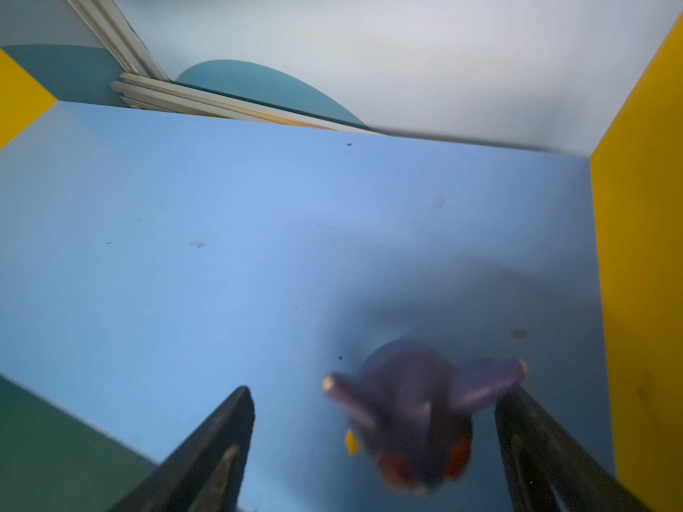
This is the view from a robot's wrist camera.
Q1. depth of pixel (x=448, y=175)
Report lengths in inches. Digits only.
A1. 6.9

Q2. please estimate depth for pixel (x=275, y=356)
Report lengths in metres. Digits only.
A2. 0.149

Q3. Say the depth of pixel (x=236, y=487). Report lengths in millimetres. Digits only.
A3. 92

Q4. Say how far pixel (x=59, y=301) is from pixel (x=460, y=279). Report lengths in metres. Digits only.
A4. 0.242

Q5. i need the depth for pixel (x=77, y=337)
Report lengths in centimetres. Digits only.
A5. 18.0

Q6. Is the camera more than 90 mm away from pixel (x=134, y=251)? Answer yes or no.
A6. yes

